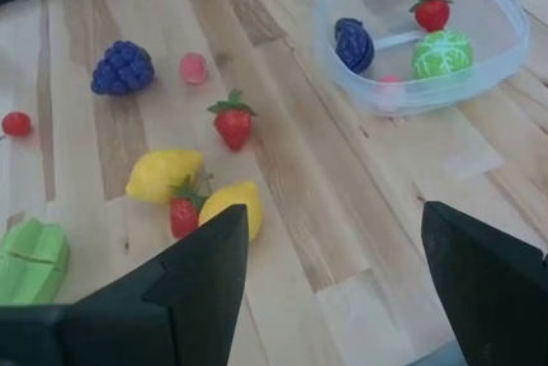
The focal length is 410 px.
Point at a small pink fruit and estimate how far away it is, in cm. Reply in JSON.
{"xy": [192, 62], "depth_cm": 41.2}
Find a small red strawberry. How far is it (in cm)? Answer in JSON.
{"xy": [235, 112], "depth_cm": 35.3}
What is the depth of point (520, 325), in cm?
6.7
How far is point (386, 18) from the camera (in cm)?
43.2
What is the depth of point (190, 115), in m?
0.400
